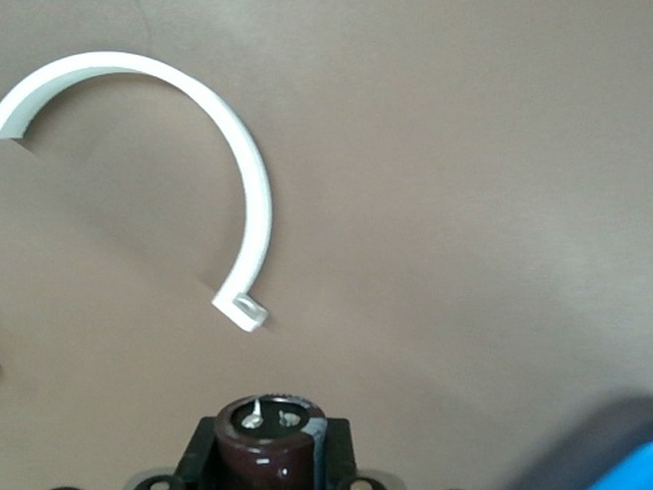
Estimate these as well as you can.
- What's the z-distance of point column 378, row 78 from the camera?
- about 27.9 cm
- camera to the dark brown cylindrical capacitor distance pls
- about 12.5 cm
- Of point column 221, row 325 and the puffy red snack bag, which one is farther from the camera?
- not found
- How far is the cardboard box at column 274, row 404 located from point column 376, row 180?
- not visible
